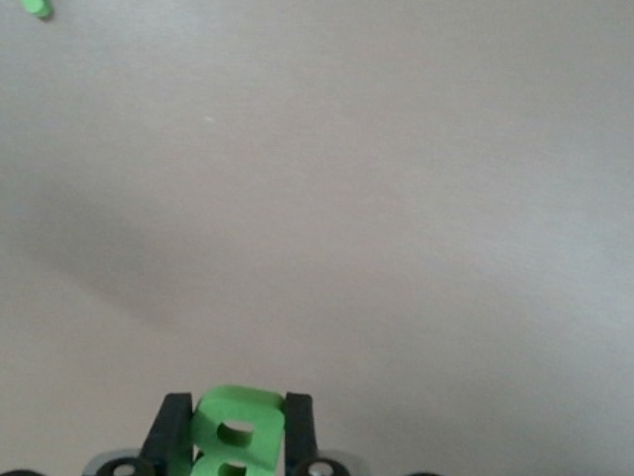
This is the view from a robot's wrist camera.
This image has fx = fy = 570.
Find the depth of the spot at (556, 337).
I'd say 27.6cm.
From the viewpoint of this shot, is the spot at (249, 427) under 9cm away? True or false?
False.
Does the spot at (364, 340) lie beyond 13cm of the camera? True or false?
True.
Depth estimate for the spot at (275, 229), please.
26.7cm or so.
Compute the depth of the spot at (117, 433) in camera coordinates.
Looks like 28.1cm.
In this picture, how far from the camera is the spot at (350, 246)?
Approximately 26.8cm.
